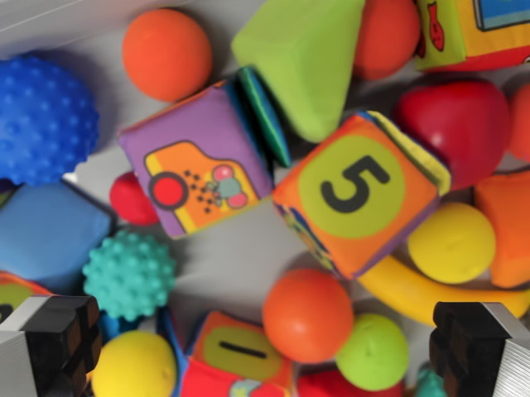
(1) After turning the printed photo 180 degrees, which side of the blue bumpy ball near (48, 113) is the teal bumpy ball near (129, 272) on, right or left?
Solution: Left
(2) Going left to right through the image, is the blue bumpy ball near (48, 113) the first of the orange ball near (166, 45) and the blue bumpy ball near (48, 113) you would count?
Solution: Yes
